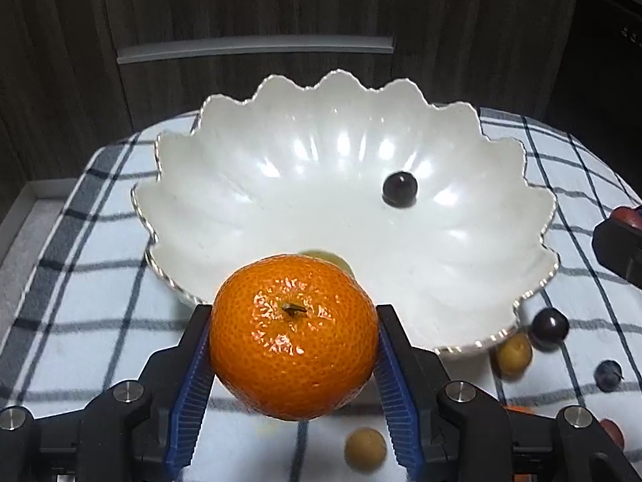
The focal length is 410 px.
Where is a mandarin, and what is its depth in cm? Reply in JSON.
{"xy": [292, 327], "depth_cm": 9.1}
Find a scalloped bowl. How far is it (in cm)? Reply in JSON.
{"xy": [285, 170], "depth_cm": 35.4}
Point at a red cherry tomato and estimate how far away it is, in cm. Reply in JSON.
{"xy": [629, 216], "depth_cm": 11.8}
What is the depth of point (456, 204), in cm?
31.8
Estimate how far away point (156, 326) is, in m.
0.25
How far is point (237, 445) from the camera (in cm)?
19.6
